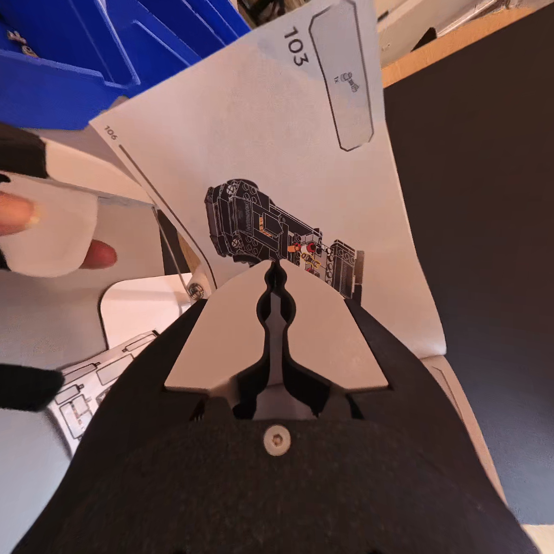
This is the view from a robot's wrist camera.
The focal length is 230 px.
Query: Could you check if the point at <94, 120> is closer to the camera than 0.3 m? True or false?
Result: true
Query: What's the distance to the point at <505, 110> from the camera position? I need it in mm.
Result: The camera is 105 mm from the point at <505, 110>.
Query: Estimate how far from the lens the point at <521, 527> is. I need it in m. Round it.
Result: The camera is 0.04 m from the point at <521, 527>.
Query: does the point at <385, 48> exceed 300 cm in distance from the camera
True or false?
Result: true
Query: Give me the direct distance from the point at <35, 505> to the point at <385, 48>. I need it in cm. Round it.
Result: I'd say 565 cm.
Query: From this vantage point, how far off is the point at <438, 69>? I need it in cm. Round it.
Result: Close to 11 cm.
